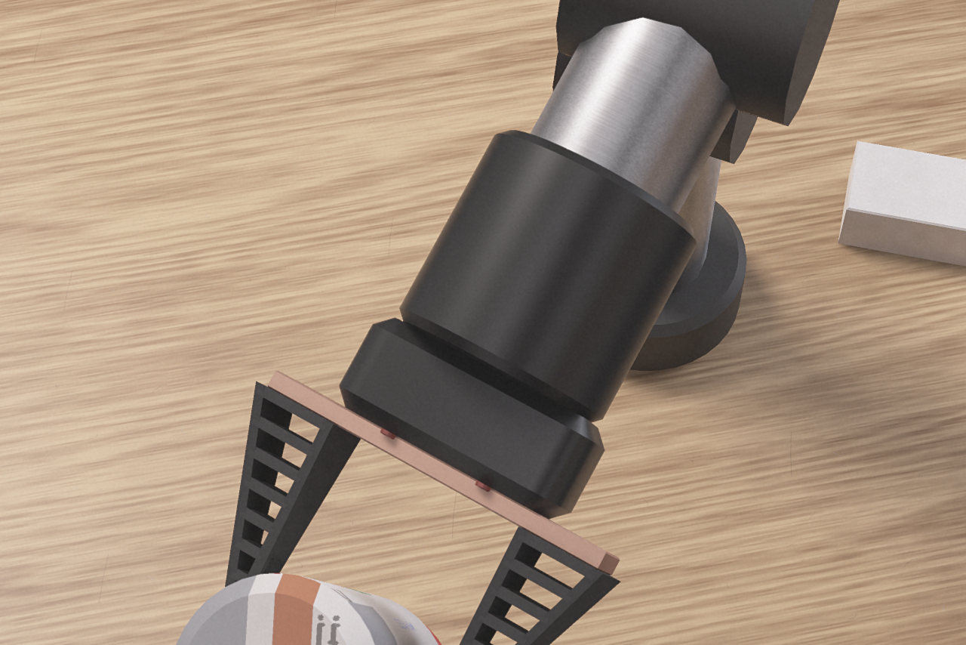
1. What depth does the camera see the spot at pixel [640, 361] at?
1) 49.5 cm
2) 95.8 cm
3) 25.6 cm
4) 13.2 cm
2)
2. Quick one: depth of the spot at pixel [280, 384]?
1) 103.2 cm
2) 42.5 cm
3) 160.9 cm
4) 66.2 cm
4)
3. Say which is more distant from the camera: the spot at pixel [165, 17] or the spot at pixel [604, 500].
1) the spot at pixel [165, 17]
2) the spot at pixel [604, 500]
1)
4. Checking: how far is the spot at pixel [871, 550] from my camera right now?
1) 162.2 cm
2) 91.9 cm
2)
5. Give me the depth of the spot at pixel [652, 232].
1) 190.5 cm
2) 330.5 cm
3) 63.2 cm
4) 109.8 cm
3)
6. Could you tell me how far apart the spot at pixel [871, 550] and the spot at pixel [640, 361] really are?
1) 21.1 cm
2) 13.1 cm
2)
